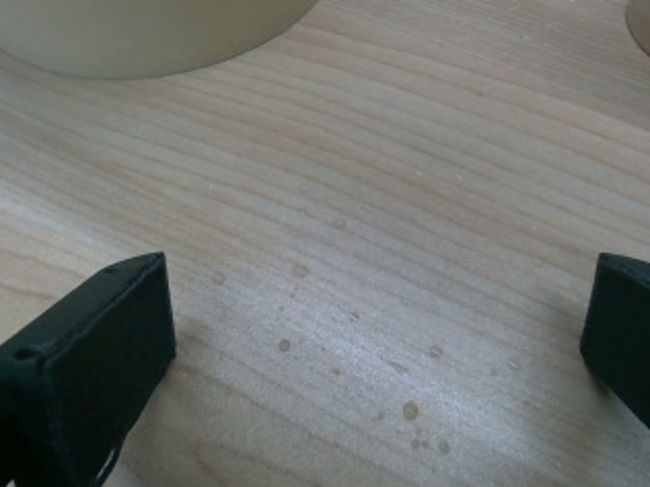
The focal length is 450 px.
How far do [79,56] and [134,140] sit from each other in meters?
0.032

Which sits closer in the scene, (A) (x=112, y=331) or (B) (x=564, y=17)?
(A) (x=112, y=331)

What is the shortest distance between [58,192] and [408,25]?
11.7 centimetres

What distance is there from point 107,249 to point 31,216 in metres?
0.024

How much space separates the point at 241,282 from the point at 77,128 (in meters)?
0.071

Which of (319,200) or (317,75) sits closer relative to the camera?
(319,200)

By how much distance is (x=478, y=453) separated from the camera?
0.089m

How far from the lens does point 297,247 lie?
0.111 meters

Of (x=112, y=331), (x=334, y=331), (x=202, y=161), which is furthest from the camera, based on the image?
(x=202, y=161)

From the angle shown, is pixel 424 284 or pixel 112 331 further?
pixel 424 284

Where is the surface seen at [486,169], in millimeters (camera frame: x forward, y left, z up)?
(120, -44, 20)

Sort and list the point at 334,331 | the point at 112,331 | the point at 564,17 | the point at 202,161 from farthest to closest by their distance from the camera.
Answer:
1. the point at 564,17
2. the point at 202,161
3. the point at 334,331
4. the point at 112,331

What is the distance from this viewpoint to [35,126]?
0.431ft

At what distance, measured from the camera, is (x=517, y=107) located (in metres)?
0.129

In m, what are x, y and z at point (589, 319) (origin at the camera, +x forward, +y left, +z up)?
(0.081, -0.049, -0.014)

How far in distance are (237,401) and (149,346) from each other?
1.05 inches

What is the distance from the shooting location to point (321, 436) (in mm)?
91

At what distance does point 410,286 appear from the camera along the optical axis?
10.5 cm

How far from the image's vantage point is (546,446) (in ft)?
0.291

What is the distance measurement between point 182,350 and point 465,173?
84 mm

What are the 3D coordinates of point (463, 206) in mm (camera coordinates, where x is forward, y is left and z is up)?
(115, -36, 10)

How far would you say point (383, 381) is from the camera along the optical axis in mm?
96

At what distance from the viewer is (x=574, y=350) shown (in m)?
0.097
